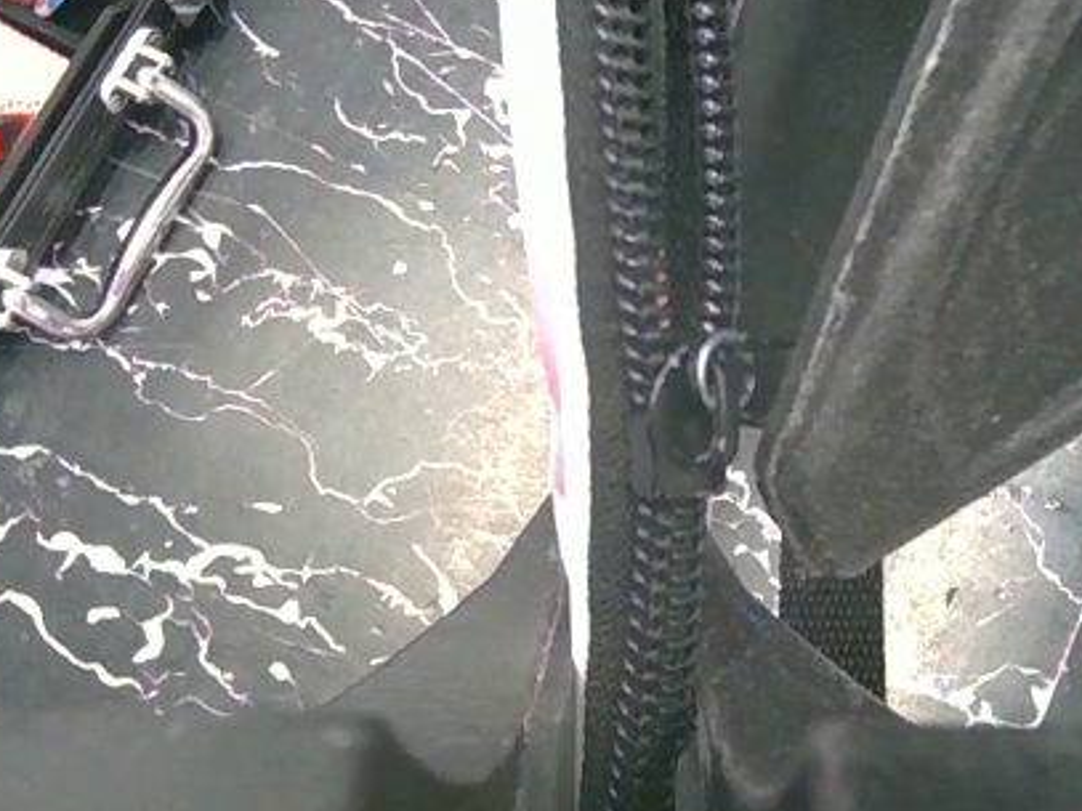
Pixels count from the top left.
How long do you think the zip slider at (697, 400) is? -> Roughly 0.5 in.
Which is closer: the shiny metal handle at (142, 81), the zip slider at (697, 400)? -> The zip slider.
